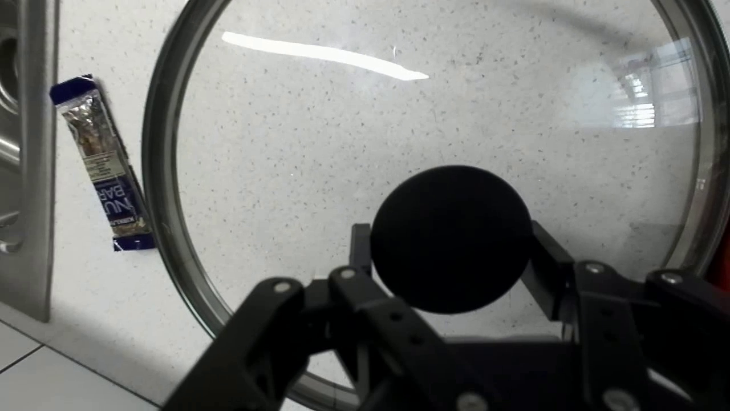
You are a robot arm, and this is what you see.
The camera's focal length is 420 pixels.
Verify: the spot at column 659, row 209 has smaller depth from the camera than the spot at column 60, row 222.
yes
Verify: the spot at column 599, row 95 has smaller depth from the camera than the spot at column 231, row 37.
yes
Verify: the spot at column 413, row 124 has smaller depth from the camera than the spot at column 231, row 198.
yes
is the spot at column 645, row 86 closer than 16 cm to the camera
no
Report the point-to-point distance between the spot at column 413, row 124 and the spot at column 659, row 209. (Unit: cm)
roughly 18 cm
Tell me the distance between the spot at column 60, row 222 and the spot at column 599, row 95. (Unit: cm)
They're about 52 cm apart.
